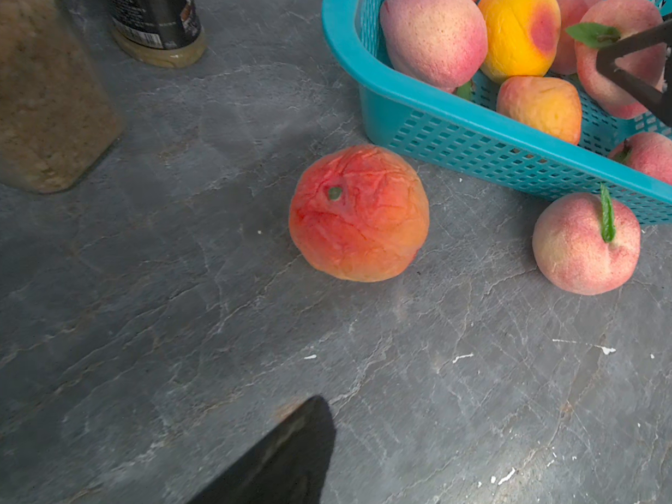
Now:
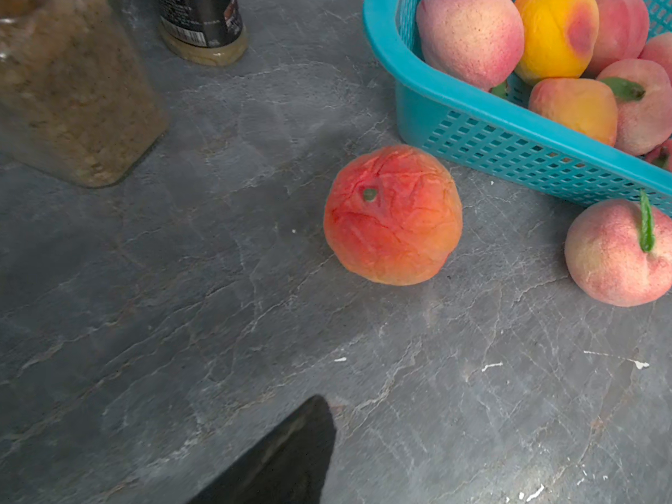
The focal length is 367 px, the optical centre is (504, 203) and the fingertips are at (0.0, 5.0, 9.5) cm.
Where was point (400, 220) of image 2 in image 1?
[365, 218]
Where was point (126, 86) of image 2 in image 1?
[78, 89]
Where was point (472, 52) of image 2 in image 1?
[436, 53]
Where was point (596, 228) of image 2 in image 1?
[560, 221]
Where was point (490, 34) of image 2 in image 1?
[453, 35]
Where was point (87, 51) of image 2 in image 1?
[34, 55]
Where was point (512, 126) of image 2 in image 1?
[475, 126]
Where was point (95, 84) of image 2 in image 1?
[44, 88]
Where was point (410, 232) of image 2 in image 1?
[375, 229]
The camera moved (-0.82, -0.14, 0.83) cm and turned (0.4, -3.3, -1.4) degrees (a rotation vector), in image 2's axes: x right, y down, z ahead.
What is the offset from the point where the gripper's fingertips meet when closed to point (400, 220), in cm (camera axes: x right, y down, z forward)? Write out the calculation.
Match in image 1: (365, 218)
Lens distortion: small
Without the rotation = (365, 218) rotated by (-0.4, 3.3, 1.4) degrees = (388, 217)
Shift in x = 388 − 400 = -12 px
Pixels from centre = 388 − 504 = -116 px
Depth = (focal length × move right − pixels from centre × move ahead) ÷ shift = (367 × (-0.82) − (-116) × 0.83) ÷ (-12) = (-300.94 − (-96.28)) ÷ (-12) = -204.66 ÷ (-12) = 17.1 cm
Right of the camera = (x − centre x) × depth ÷ focal length = (400 − 504) × 17.1 ÷ 367 = -4.8 cm
Down from the camera = (y − centre y) × depth ÷ focal length = (220 − 203) × 17.1 ÷ 367 = 0.8 cm
From the fingertips = (right, down, depth) − fingertips = (-4.8, 0.8, 17.1) − (0.0, 5.0, 9.5) = (-4.8, -4.2, 7.6) cm
Would the fingertips close on that exact spot? no
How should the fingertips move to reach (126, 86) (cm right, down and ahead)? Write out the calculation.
Match in image 1: (78, 89)
Lens distortion: small
Without the rotation = (78, 89) rotated by (-0.4, 3.3, 1.4) degrees = (128, 89)
Shift in y = 89 − 86 = 3 px, too small to triangulate
Estimated depth ≈ 15.0 cm
Right of the camera ≈ -15.5 cm
Down from the camera ≈ -4.5 cm
From the fingertips = (right, down, depth) − fingertips = (-15.5, -4.5, 15.0) − (0.0, 5.0, 9.5) = (-15.5, -9.5, 5.5) cm
Would the fingertips close on that exact spot? no
